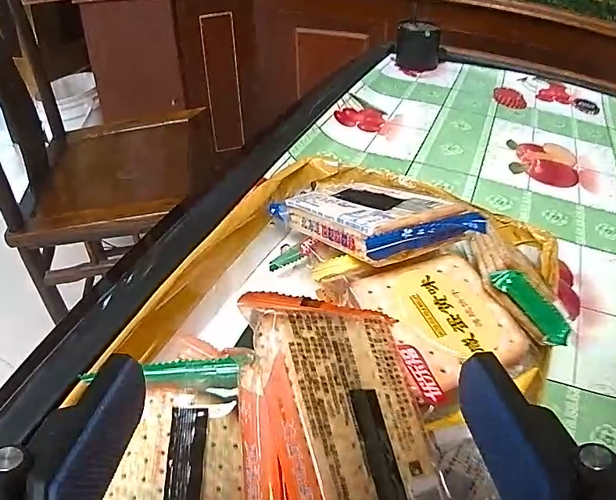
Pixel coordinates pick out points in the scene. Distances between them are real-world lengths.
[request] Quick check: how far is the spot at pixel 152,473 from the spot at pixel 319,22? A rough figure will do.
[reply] 1249 millimeters
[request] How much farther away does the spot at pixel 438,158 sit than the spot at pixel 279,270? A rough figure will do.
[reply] 121 millimeters
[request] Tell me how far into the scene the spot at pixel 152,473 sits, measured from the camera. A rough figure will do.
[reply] 149 millimeters
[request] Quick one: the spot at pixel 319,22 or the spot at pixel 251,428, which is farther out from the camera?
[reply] the spot at pixel 319,22
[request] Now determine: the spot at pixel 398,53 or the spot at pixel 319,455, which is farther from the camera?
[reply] the spot at pixel 398,53
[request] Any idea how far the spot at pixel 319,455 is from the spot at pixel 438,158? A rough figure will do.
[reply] 320 millimeters
